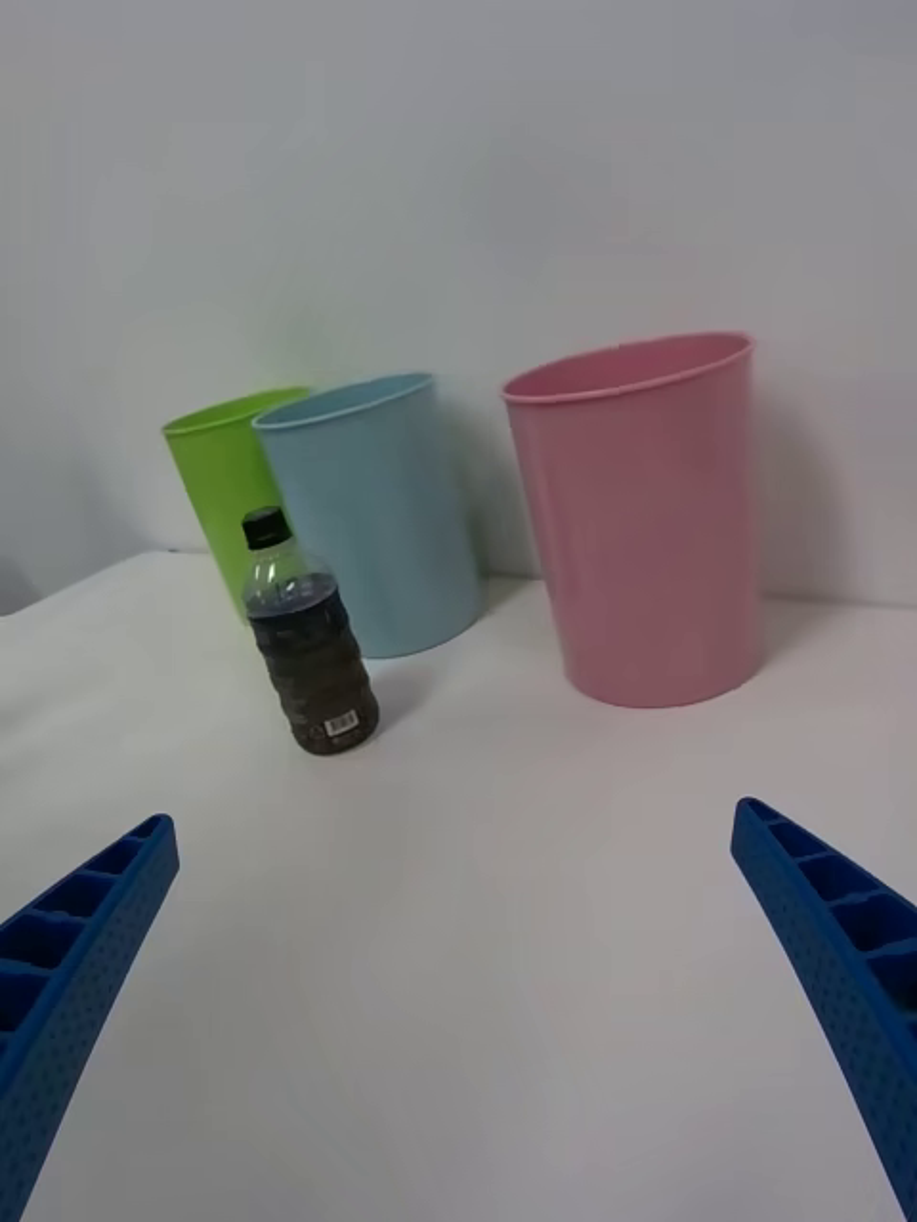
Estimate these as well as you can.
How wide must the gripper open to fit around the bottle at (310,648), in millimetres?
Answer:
65
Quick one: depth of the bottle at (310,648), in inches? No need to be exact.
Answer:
20
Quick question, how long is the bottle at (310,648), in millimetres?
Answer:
184
